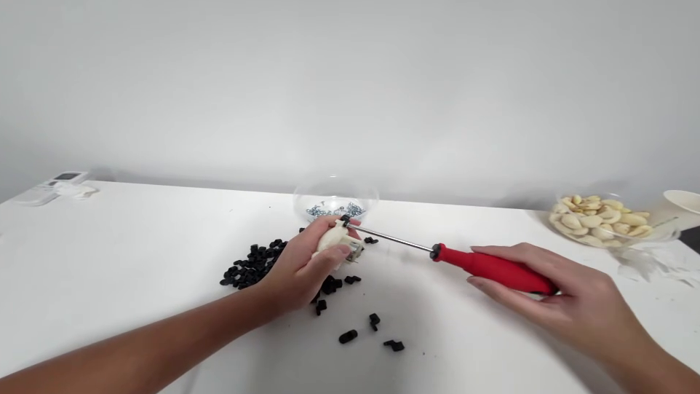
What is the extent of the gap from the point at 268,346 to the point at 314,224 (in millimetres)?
175

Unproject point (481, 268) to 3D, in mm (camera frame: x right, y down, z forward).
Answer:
(132, 97, 247)

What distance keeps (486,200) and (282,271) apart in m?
0.49

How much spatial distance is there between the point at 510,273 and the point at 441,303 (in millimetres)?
107

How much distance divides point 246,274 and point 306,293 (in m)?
0.13

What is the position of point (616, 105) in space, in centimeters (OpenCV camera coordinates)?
(52.3, -24.0, 47.7)

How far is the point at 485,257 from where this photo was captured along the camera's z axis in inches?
9.61

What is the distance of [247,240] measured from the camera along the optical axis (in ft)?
1.16

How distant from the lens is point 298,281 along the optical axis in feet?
0.73

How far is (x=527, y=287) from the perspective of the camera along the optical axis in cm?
23.9

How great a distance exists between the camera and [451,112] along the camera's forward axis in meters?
0.50

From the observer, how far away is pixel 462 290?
1.043ft

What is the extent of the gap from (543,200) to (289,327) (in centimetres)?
60.1

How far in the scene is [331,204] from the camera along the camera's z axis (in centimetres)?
42.8

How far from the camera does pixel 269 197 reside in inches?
17.53

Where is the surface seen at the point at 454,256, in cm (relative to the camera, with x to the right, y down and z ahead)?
(10.7, 8.1, 24.9)

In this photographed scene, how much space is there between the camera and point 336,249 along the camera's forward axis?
239 mm

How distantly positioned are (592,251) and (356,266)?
365mm
